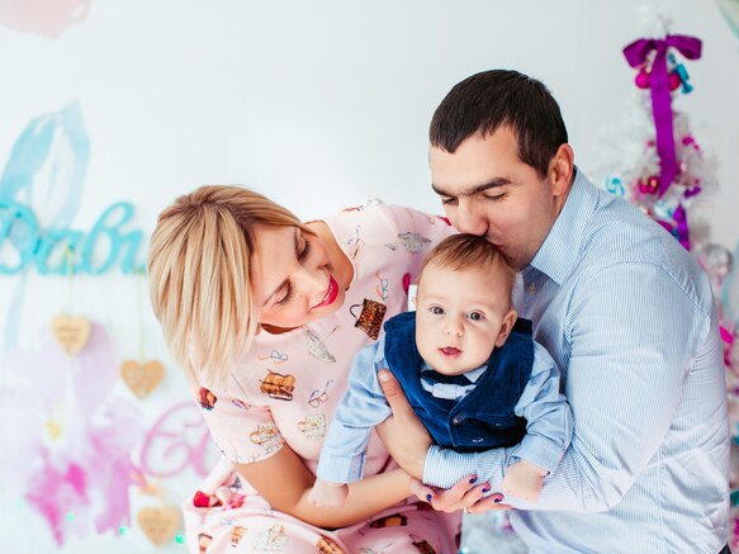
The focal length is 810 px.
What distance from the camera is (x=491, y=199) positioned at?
1.62 metres

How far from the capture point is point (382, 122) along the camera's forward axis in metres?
2.78

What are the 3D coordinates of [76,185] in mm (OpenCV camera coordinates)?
(-1007, -314, 2800)

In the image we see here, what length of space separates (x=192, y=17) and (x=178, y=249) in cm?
134

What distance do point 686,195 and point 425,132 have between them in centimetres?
88

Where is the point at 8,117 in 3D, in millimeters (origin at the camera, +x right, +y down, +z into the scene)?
(-1239, -548, 2794)

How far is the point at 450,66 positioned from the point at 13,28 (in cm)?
150

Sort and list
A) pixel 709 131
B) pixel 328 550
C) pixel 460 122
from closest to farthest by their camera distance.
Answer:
pixel 460 122 → pixel 328 550 → pixel 709 131

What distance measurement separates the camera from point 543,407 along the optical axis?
1.50 m

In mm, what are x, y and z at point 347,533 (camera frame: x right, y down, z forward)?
(-52, 619, 1961)

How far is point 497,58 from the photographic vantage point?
2705 millimetres

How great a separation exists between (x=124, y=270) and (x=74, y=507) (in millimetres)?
873

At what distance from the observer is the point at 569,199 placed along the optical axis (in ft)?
5.40

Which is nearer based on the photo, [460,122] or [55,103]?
[460,122]

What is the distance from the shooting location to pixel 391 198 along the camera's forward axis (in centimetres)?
279

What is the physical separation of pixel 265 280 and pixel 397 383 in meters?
0.36

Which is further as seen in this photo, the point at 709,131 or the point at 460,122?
the point at 709,131

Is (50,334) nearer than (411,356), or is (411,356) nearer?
(411,356)

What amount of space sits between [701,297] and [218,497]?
130 cm

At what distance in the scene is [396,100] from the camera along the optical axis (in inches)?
109

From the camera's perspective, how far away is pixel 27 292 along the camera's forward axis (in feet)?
9.28

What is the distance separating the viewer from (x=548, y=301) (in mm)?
1701

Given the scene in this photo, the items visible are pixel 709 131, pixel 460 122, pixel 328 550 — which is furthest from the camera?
pixel 709 131
